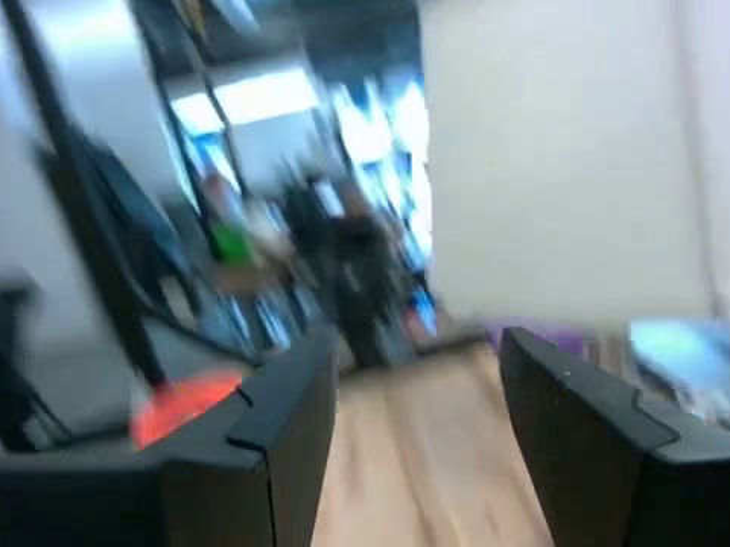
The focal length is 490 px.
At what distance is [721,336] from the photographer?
2215 mm

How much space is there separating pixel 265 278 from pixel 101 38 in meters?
2.18

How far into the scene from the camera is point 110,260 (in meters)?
0.77

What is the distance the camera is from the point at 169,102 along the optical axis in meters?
3.16

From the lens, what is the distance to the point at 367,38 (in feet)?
11.28

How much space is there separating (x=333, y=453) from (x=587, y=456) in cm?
65.5

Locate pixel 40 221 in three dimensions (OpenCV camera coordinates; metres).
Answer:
(-2.247, -0.364, 3.503)

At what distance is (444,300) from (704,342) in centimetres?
241.2

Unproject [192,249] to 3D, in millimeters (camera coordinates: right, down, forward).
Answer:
(-758, -104, 2217)

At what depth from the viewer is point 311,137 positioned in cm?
329.7

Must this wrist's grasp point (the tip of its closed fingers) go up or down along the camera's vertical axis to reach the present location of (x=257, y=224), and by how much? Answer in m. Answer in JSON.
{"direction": "up", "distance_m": 0.261}

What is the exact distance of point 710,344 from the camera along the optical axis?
85.76 inches

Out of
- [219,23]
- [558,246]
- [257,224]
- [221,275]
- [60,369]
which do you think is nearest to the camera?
[558,246]

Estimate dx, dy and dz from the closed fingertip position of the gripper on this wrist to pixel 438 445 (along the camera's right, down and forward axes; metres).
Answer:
(0.082, 0.208, 0.538)

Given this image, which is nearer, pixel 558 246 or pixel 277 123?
pixel 558 246

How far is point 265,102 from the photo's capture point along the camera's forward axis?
10.767 ft

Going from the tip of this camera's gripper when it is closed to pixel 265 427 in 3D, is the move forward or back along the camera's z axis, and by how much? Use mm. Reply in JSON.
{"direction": "back", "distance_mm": 44}

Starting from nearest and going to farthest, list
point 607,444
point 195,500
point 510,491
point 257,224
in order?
point 195,500 → point 607,444 → point 510,491 → point 257,224

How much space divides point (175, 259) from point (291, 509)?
2.28 metres

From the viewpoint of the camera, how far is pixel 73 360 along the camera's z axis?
4.18 meters

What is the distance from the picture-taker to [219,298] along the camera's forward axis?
2049 millimetres

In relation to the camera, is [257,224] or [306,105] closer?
[257,224]

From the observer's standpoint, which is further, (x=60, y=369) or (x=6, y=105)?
(x=60, y=369)

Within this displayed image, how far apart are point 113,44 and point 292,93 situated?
3.631 ft

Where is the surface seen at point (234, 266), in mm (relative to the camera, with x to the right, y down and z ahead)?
(-542, -29, 2101)

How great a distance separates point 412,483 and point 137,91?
10.730 ft

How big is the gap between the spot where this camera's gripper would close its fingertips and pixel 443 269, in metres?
0.24
